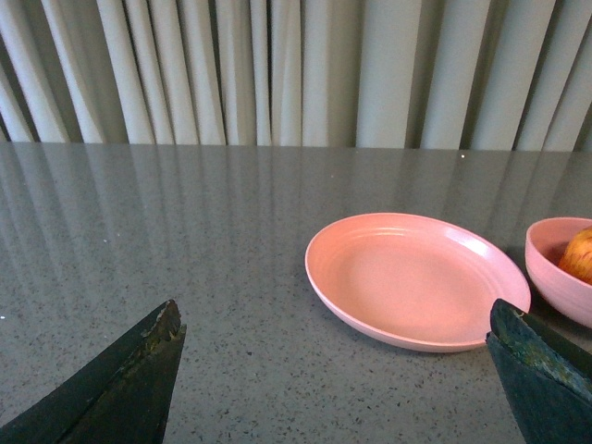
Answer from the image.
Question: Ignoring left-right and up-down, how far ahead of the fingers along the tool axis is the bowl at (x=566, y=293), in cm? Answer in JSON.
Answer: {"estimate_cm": 13.9}

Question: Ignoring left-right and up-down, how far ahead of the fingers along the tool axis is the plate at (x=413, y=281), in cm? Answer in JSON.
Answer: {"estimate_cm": 20.2}

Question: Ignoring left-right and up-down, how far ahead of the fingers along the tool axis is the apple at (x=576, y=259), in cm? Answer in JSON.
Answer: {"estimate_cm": 18.7}

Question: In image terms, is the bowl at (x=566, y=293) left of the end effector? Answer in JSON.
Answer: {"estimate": false}

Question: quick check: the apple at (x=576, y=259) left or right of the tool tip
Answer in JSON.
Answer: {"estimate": "right"}

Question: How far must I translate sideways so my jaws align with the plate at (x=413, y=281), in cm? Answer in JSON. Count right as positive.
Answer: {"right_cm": 10.4}

